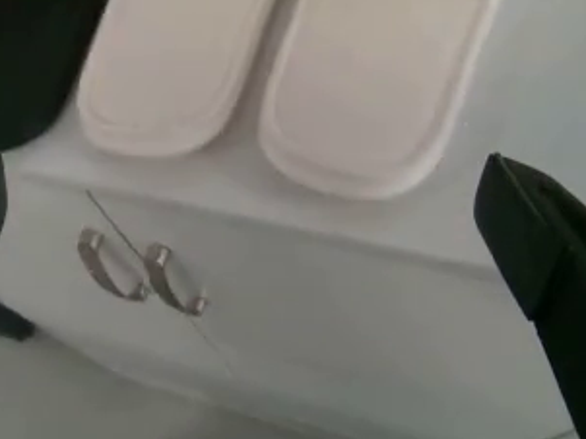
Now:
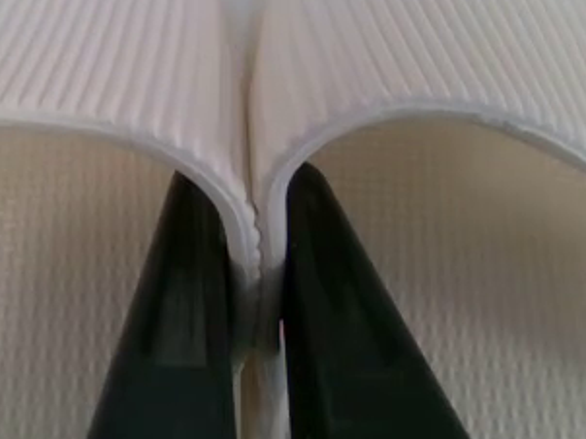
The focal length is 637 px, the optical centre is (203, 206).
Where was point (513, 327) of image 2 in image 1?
out of view
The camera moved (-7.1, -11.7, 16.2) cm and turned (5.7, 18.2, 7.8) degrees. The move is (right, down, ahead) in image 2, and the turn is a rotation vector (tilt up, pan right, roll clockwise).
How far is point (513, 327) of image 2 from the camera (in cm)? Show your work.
Match in image 1: out of view, so can't triangulate
Estimated depth ~ 14.6 cm
